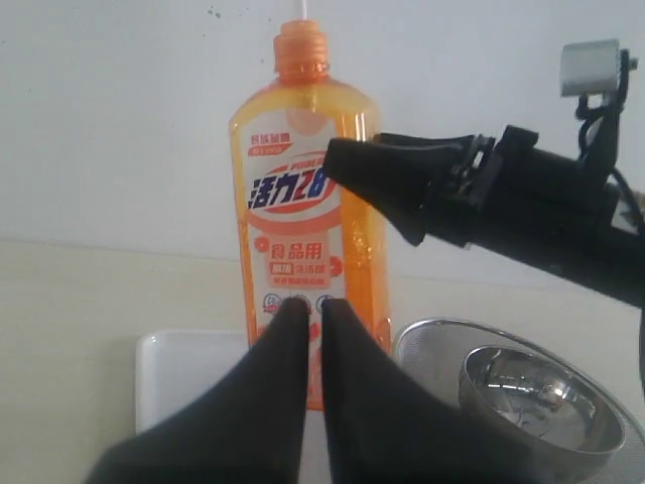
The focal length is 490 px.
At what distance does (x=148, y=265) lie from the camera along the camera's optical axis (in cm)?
60.2

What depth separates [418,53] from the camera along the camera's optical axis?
1.965 ft

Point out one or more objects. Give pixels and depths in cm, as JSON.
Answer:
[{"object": "bottle", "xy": [303, 202], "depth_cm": 28.2}, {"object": "tray", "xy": [186, 374], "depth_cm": 44.1}, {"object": "strainer", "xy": [433, 338], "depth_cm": 51.4}, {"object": "bowl", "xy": [544, 394], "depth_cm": 47.5}]

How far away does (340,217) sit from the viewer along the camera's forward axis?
0.283 metres

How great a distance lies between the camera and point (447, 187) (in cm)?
27.0

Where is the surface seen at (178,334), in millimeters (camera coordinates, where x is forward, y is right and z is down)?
(482, -137, 111)

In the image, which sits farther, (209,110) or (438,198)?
(209,110)

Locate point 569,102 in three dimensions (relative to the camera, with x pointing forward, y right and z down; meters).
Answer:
(0.690, 0.344, -0.161)

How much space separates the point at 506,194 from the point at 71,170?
47.4 cm

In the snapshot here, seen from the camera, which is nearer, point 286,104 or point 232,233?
point 286,104

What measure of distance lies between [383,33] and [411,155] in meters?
0.350

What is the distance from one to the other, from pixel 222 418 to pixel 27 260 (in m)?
0.568

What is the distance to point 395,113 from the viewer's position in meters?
0.627

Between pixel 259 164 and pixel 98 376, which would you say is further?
pixel 98 376

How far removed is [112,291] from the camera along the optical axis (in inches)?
20.92

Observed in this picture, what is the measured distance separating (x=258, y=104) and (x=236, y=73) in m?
0.285

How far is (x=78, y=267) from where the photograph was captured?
21.95 inches

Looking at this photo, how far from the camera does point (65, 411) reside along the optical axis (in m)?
0.372
